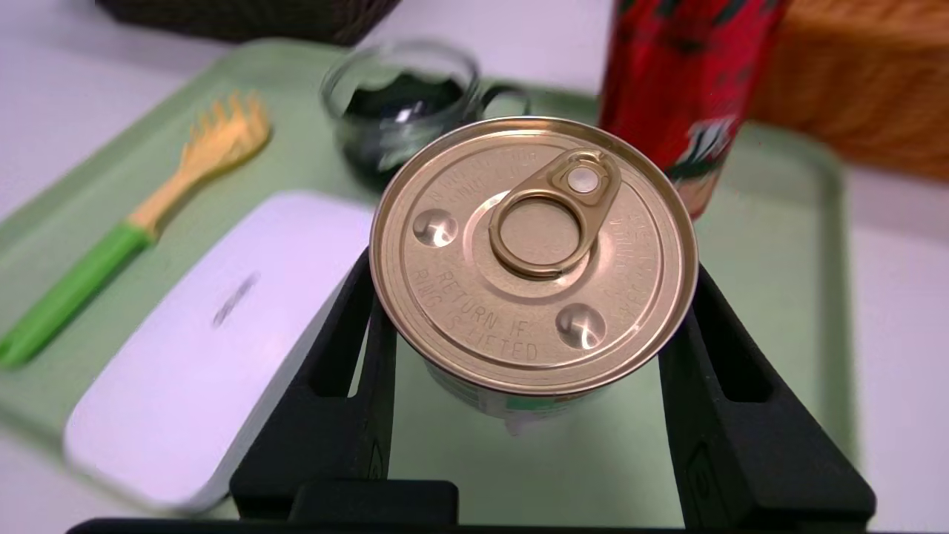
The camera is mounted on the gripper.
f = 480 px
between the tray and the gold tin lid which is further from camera tray
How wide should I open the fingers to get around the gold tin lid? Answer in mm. 67
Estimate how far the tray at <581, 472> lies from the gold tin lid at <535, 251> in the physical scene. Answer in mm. 103
